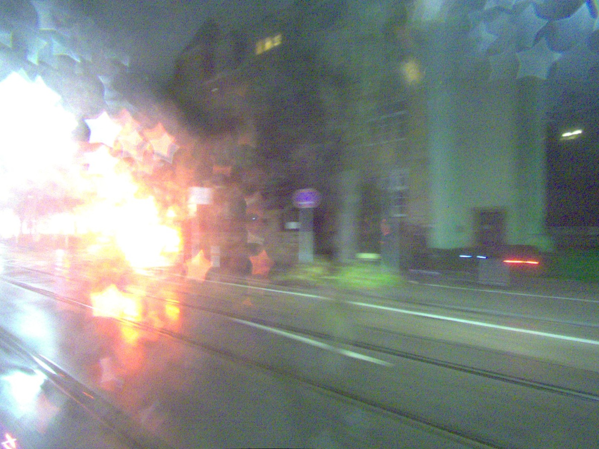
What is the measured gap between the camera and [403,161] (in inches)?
798

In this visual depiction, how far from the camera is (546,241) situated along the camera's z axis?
942 inches

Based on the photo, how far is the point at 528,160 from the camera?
79.6ft

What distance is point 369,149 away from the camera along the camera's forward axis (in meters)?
21.5

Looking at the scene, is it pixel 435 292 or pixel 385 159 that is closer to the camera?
pixel 435 292

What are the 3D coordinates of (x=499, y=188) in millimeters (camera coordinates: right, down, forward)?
(11703, -2080, 22865)

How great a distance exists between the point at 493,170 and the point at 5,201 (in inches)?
3441

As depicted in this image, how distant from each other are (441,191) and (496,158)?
472 centimetres

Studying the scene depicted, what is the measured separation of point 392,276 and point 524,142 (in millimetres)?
18778

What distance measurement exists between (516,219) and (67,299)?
3885cm

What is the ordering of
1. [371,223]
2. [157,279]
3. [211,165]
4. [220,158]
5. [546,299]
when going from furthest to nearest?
1. [220,158]
2. [211,165]
3. [371,223]
4. [157,279]
5. [546,299]

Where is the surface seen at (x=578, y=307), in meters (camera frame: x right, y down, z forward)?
(5.61, 1.62, 7.96)

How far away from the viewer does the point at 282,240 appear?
17.6 meters

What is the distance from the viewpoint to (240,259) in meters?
19.4

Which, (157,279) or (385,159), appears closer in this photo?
(157,279)

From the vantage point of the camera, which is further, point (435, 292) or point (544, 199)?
point (544, 199)

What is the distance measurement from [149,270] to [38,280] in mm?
3438

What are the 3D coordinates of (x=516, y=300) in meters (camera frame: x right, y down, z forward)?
(5.01, 1.70, 9.02)

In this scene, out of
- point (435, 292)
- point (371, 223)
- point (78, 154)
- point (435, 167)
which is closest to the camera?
point (435, 292)

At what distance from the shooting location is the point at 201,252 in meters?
19.3

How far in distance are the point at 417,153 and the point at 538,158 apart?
492 inches

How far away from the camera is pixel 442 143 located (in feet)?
69.7

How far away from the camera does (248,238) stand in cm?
1912
